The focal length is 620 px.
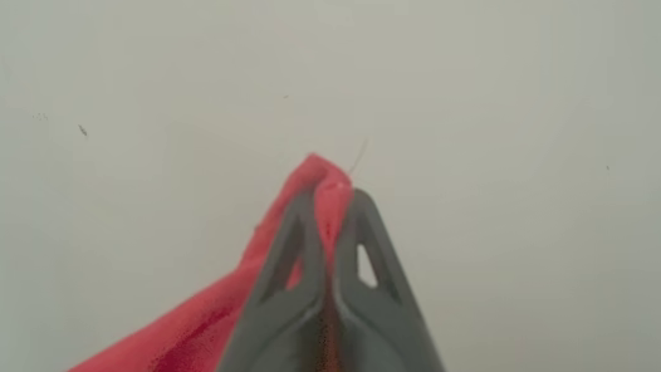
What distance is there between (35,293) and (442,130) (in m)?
0.40

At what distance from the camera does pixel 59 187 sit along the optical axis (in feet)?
1.65

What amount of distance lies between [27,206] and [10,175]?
0.095 ft

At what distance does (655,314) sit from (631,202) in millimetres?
86

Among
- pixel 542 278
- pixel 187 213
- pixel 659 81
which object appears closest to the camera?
pixel 659 81

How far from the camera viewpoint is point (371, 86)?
40.2 cm

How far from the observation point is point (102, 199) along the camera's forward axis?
0.50 metres

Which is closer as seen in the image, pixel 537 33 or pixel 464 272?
pixel 537 33

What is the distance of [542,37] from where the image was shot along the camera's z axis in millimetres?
357

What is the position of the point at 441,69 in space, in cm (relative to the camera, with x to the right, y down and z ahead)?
(7.1, -7.3, 38.3)

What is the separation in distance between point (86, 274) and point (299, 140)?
0.782 feet

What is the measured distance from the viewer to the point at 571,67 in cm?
35.9

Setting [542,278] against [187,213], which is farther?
[187,213]

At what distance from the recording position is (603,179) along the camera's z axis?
14.89 inches

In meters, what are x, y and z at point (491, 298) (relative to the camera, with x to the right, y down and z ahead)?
(0.118, 0.082, 0.437)

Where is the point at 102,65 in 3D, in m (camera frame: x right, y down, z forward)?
(-0.164, -0.087, 0.450)

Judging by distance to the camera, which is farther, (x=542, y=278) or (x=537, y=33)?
(x=542, y=278)

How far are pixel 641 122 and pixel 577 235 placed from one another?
0.279 feet

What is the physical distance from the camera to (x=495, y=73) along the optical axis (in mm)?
375

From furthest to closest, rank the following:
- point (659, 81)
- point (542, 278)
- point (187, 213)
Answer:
point (187, 213), point (542, 278), point (659, 81)

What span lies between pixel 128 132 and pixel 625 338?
15.35 inches

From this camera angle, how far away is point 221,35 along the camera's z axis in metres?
0.42

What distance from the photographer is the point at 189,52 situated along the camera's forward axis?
0.43m
